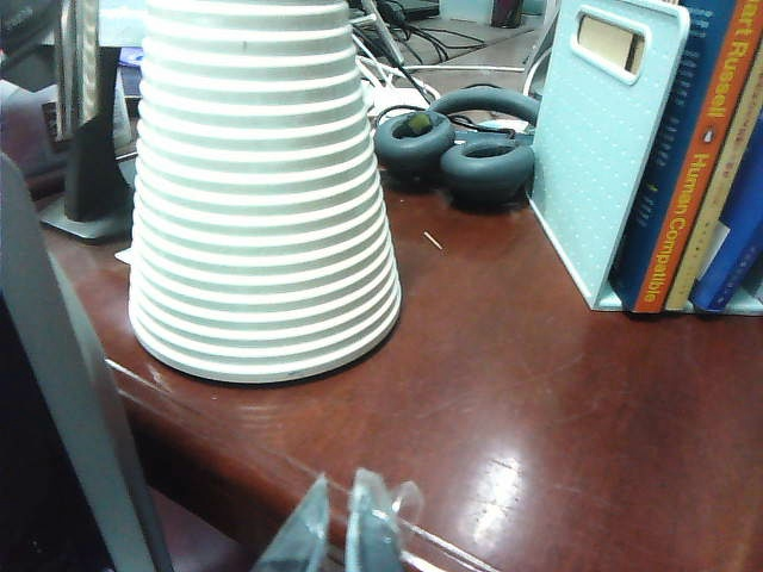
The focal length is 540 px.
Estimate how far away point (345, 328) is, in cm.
30.4
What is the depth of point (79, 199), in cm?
42.6
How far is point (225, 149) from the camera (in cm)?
25.4
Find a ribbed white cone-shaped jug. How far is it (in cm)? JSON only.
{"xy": [256, 192], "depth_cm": 26.2}
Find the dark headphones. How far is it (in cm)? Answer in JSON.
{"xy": [459, 148], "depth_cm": 50.2}
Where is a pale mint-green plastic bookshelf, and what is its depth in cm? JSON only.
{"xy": [602, 156], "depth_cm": 37.2}
